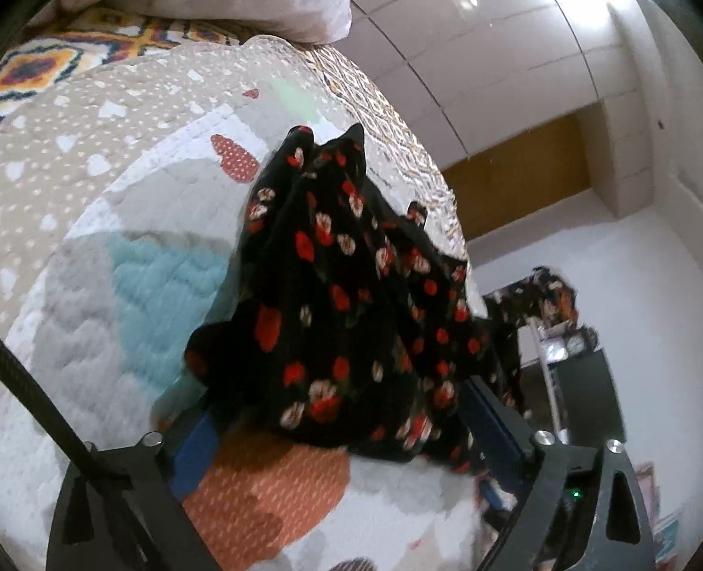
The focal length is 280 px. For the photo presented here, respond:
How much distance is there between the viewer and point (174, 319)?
105 mm

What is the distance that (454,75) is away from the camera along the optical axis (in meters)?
1.454

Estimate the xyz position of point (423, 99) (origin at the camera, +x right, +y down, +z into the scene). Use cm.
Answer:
(50.6, -131.8, 163.9)

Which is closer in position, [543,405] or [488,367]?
[488,367]

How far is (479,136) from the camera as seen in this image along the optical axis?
5.829 feet

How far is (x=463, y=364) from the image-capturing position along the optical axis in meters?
0.237

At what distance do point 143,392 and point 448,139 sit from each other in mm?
2252

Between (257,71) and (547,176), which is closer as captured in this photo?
(257,71)

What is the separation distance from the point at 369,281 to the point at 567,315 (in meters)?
2.391

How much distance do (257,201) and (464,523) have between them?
40.2 cm

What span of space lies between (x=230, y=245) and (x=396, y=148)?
727 millimetres

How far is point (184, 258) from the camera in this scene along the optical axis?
4.69 inches

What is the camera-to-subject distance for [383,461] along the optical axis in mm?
174

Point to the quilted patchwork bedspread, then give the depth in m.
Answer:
[122, 275], 0.089 m

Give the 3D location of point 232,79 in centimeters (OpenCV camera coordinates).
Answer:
(-11.6, -20.4, 20.5)

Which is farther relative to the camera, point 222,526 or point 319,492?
point 319,492

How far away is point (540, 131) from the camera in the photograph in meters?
2.086

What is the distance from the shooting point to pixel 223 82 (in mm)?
191
